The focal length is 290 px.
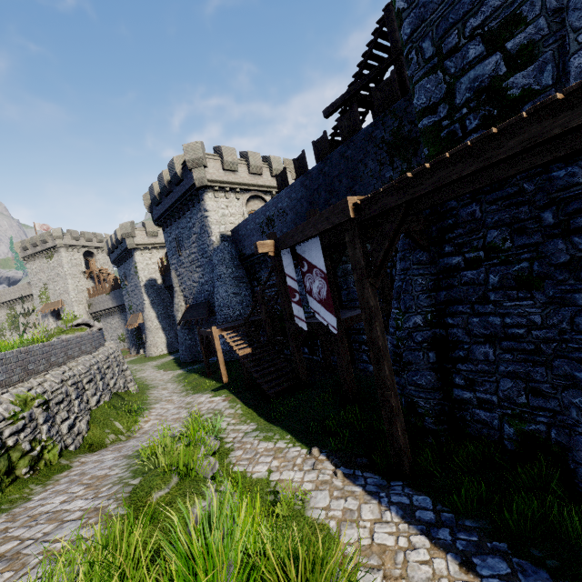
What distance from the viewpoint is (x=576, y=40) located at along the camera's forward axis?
471 cm

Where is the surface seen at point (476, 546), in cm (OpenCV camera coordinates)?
(281, 388, 441)

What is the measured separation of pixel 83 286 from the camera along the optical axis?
54.3 m

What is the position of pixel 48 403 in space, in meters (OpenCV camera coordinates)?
(-7.56, 3.50, 9.08)

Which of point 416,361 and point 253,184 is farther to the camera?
point 253,184

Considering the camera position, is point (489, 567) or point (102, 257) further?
point (102, 257)

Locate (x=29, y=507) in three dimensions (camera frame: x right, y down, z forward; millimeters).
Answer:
(-5022, 4166, 5590)

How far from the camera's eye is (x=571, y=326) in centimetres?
507

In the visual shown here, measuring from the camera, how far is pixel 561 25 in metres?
4.97

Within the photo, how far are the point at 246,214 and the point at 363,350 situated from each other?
15.8m

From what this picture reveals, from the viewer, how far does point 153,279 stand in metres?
38.2

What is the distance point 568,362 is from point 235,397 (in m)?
11.7

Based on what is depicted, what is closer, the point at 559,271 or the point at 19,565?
the point at 19,565

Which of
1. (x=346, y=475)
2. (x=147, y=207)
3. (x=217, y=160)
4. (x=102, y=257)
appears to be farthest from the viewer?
(x=102, y=257)

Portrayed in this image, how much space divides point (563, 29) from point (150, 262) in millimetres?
40530

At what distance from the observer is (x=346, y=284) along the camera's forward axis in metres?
14.5

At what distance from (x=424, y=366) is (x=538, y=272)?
3.14 metres

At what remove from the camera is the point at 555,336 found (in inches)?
205

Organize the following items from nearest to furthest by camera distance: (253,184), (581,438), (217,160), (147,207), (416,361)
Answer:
(581,438)
(416,361)
(217,160)
(253,184)
(147,207)

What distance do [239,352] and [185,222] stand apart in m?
15.7

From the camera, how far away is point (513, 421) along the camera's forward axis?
5.79 m

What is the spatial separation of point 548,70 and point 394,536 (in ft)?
28.1

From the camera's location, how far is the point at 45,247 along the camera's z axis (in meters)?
52.3
